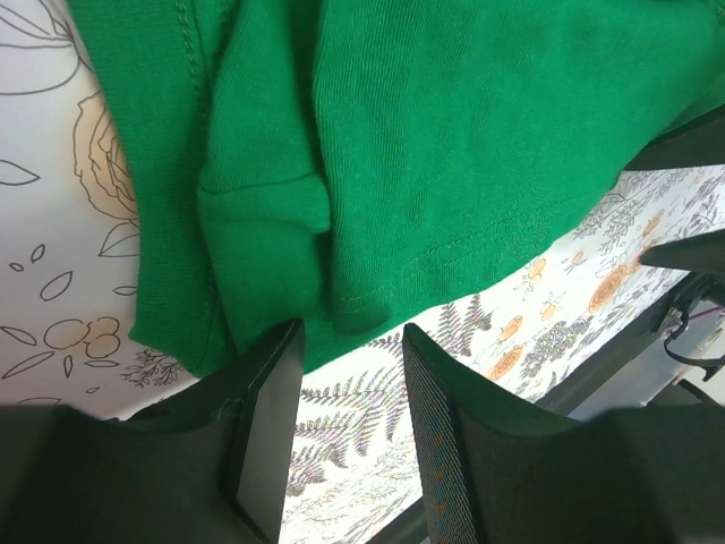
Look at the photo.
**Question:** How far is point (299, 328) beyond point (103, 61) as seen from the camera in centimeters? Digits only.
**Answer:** 5.7

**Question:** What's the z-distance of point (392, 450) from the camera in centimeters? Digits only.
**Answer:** 26.6

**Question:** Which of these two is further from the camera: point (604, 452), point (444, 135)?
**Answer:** point (444, 135)

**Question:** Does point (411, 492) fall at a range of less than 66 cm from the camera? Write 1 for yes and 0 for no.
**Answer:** 1

